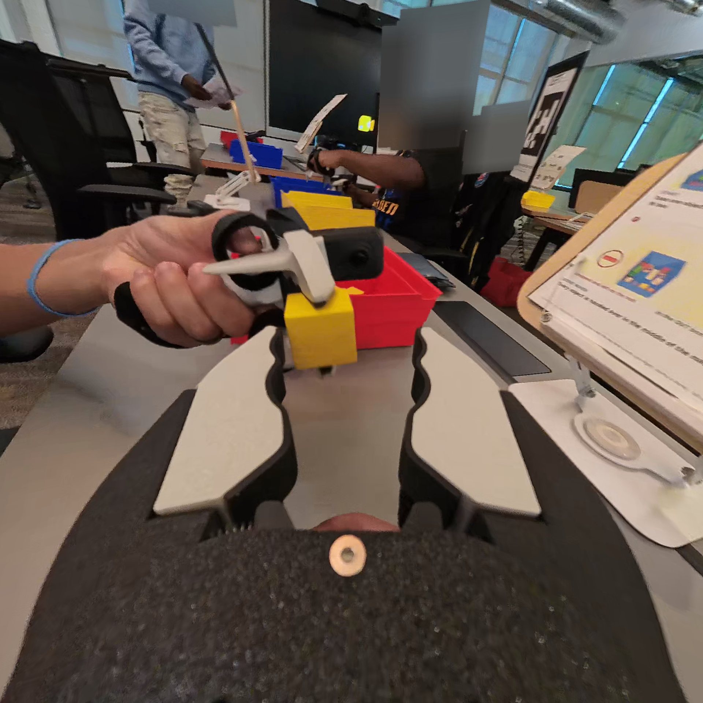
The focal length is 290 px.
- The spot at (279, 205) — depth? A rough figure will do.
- 4 ft.
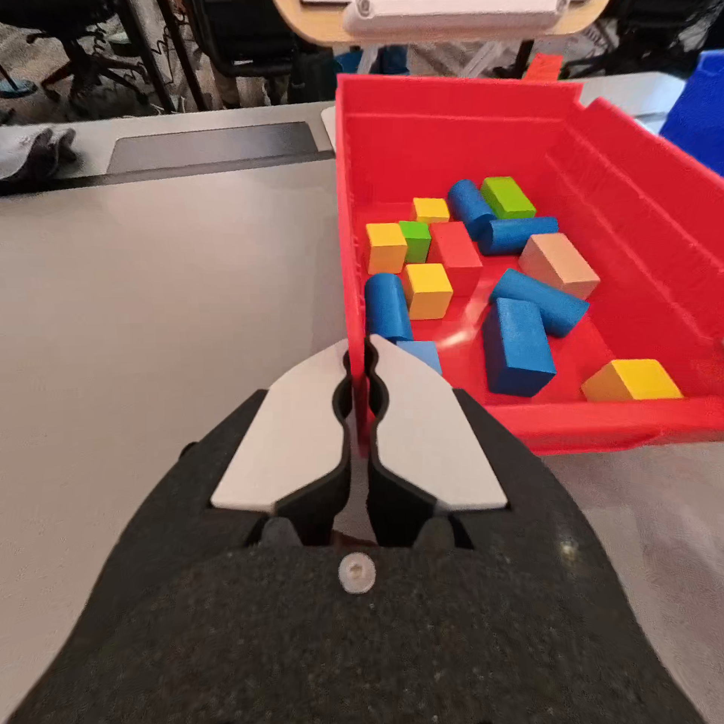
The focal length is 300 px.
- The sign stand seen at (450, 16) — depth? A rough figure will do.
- 1 ft.
